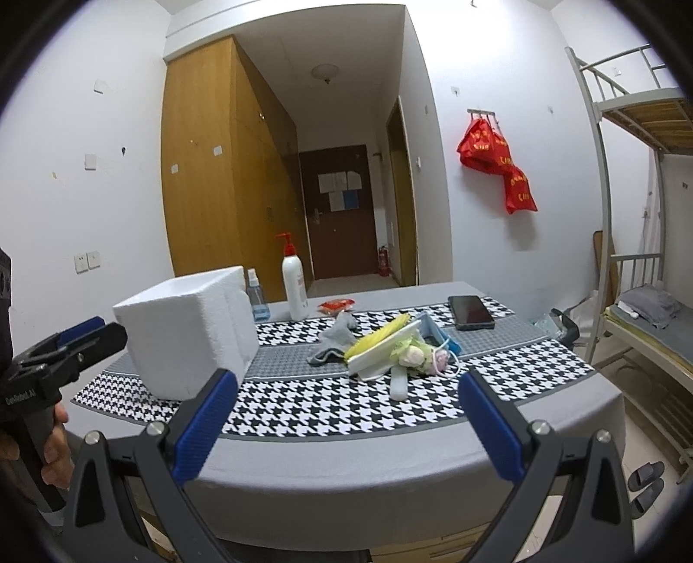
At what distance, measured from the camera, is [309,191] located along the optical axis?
386.9cm

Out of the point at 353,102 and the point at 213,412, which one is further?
the point at 353,102

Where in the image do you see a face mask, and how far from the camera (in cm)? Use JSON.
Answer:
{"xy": [438, 335], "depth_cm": 40.8}

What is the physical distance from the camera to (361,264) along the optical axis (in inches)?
164.91

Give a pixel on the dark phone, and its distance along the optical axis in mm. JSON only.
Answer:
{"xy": [469, 312], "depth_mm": 504}

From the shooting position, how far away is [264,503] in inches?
7.79

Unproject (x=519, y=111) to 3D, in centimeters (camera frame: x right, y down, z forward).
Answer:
(114.6, -122.3, 116.7)

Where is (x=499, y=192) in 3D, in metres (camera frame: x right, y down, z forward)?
(0.931, -0.630, 1.347)

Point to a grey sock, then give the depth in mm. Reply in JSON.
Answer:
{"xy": [333, 341], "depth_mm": 458}

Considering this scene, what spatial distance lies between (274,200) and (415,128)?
142.7 centimetres

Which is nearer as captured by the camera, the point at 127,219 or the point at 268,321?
the point at 268,321

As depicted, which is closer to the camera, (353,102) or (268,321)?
(268,321)

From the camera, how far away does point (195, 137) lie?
1.347 m

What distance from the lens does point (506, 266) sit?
147.9 cm

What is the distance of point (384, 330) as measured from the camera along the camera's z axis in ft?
1.265

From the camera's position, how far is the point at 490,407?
3.13 inches

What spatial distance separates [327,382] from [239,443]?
6.09 inches

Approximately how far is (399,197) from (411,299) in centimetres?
247.3

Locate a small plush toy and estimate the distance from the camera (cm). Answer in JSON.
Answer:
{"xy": [418, 354], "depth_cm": 34.0}

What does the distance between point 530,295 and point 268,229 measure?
212.0 cm

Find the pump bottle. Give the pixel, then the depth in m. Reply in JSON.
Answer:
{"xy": [294, 282], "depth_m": 0.582}

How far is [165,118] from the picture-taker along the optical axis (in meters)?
1.278

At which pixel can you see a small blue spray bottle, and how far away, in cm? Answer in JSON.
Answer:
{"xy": [256, 295], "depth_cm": 62.6}
